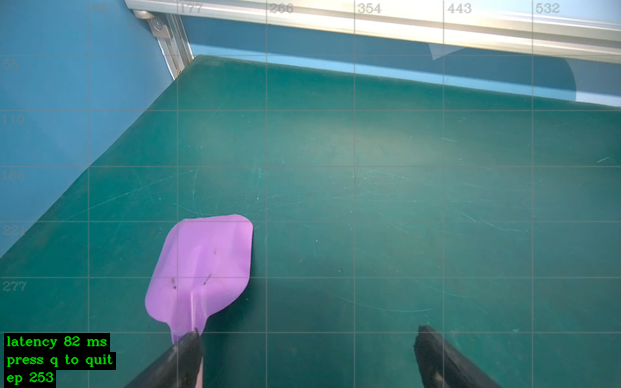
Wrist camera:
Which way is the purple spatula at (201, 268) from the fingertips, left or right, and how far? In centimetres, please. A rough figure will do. From here, 7 cm to the left.
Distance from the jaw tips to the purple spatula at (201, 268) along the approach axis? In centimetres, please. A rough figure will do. 6 cm or so.
